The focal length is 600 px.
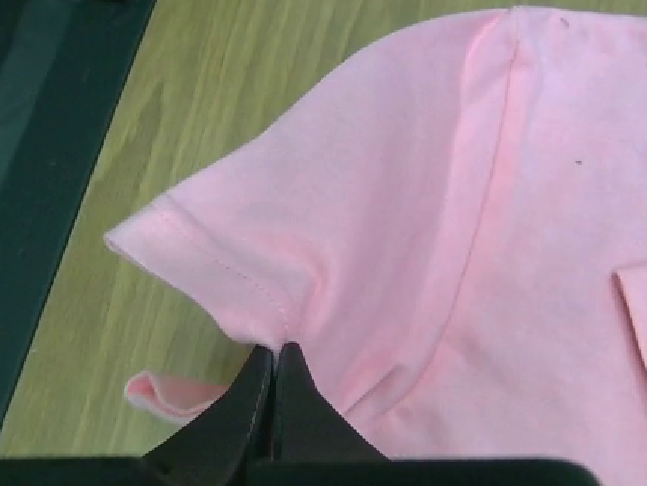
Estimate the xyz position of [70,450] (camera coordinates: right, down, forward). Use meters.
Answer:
(-0.101, 0.083, 0.229)

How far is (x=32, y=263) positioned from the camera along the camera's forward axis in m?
0.25

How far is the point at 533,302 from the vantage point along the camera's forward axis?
0.750 ft

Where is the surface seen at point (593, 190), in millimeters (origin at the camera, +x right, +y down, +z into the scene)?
(105, -20, 237)

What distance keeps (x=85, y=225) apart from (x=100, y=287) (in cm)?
2.8

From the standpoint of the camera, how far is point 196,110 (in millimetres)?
261

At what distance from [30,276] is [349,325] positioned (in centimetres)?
14.1

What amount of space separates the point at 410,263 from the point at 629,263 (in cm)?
8.4

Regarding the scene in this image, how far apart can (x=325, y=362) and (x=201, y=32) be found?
16.3cm

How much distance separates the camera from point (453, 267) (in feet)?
0.76

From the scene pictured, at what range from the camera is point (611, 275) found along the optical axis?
0.23m

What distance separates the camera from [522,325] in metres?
0.23

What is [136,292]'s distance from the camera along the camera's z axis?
243mm

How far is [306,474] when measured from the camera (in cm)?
3.3

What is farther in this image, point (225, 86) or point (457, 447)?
point (225, 86)

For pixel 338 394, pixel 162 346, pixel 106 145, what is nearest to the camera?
pixel 338 394

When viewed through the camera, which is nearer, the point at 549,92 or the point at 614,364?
the point at 614,364

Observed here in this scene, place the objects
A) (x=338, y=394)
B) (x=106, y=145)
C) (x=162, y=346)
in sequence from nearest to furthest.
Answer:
(x=338, y=394), (x=162, y=346), (x=106, y=145)

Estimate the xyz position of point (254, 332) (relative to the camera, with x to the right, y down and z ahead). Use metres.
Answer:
(-0.019, 0.025, 0.162)

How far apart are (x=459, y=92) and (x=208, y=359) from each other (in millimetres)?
144

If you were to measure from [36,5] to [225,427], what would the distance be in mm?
260

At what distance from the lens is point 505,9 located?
24.9 centimetres
